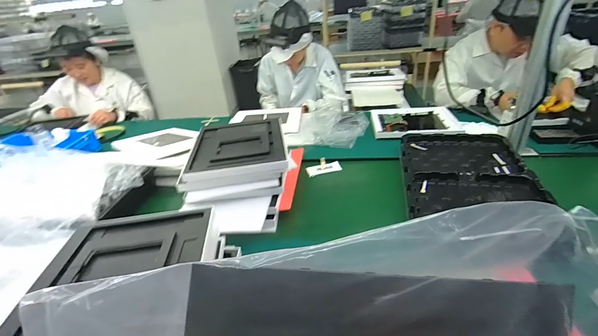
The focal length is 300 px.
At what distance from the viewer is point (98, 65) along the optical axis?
5.046 feet

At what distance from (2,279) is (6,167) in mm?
425

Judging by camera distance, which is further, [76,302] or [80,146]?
[80,146]

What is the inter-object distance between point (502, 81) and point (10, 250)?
5.673 ft

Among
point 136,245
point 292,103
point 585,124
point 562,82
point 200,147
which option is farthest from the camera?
point 292,103

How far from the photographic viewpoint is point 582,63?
111.7 centimetres

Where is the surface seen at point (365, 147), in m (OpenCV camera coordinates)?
(0.231, -0.071, 1.052)

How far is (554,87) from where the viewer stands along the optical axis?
1200 mm

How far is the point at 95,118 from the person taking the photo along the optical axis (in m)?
1.402

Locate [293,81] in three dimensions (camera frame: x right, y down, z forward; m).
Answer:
(-0.028, -0.442, 1.551)

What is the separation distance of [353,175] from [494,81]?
902 mm

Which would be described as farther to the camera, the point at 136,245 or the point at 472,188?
the point at 472,188

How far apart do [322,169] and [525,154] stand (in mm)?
639

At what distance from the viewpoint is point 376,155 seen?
0.989 metres

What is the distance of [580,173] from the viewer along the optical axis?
941 millimetres

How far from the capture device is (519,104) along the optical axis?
906mm

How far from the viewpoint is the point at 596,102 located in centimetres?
90.8

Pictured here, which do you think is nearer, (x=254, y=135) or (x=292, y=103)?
(x=254, y=135)

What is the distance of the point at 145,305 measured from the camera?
0.214 m

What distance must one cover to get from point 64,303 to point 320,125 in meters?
1.029

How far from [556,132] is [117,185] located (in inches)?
54.77

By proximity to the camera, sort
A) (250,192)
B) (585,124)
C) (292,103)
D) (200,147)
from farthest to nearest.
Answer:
(292,103) → (585,124) → (200,147) → (250,192)

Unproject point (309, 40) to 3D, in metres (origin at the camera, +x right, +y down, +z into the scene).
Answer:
(0.047, -0.564, 1.338)
